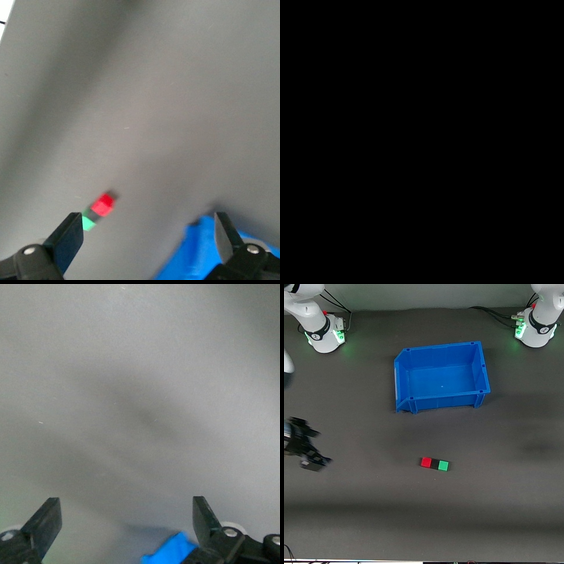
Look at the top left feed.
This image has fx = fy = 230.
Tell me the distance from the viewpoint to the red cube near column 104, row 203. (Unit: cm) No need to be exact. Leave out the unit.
55
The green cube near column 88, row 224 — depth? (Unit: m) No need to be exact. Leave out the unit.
0.60
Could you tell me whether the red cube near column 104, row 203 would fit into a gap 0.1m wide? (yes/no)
yes
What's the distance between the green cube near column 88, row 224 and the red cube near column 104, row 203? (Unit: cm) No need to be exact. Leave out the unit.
10
